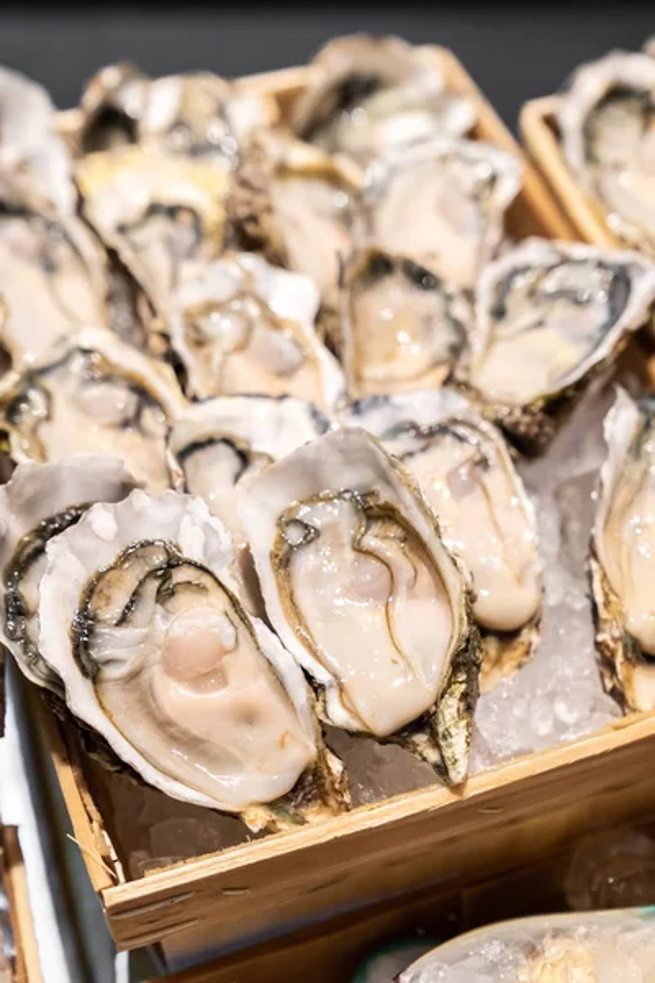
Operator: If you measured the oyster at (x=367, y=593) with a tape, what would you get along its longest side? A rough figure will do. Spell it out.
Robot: one hundred ten millimetres
